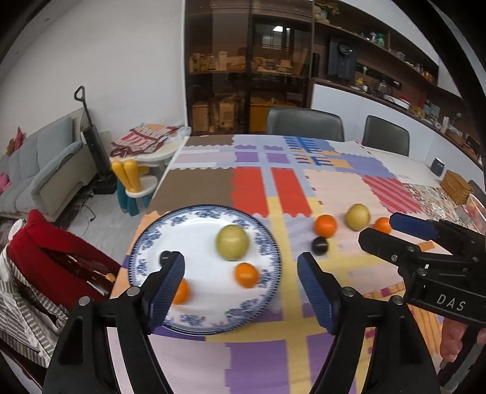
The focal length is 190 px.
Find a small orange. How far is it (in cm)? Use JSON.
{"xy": [247, 275], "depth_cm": 21.6}
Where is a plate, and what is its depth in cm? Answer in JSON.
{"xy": [218, 307], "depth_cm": 20.1}
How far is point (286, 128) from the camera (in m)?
0.69
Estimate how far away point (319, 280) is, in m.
0.08
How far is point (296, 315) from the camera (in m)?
0.20
